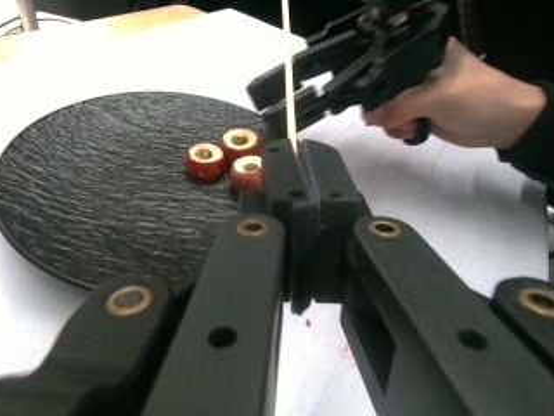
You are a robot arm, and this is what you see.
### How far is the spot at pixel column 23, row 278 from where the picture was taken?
The spot at pixel column 23, row 278 appears at a camera distance of 19.6 centimetres.

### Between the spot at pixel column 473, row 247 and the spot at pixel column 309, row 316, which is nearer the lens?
Between the spot at pixel column 309, row 316 and the spot at pixel column 473, row 247, the lens is nearest to the spot at pixel column 309, row 316.

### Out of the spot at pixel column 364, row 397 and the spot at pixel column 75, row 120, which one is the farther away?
Of the two, the spot at pixel column 364, row 397 and the spot at pixel column 75, row 120, the farther is the spot at pixel column 75, row 120.

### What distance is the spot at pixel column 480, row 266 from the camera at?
From where the picture was taken, the spot at pixel column 480, row 266 is about 27.7 centimetres away.

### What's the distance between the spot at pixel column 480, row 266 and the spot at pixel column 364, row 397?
As the crow flies, the spot at pixel column 480, row 266 to the spot at pixel column 364, row 397 is 14.8 centimetres.

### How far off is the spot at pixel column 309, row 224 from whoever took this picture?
Looking through the camera, the spot at pixel column 309, row 224 is about 9.0 centimetres away.

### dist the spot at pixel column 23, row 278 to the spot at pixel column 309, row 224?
The real-world distance between the spot at pixel column 23, row 278 and the spot at pixel column 309, row 224 is approximately 18.0 centimetres.

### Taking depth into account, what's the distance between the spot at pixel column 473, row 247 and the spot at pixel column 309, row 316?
The 3D distance between the spot at pixel column 473, row 247 and the spot at pixel column 309, row 316 comes to 15.7 centimetres.

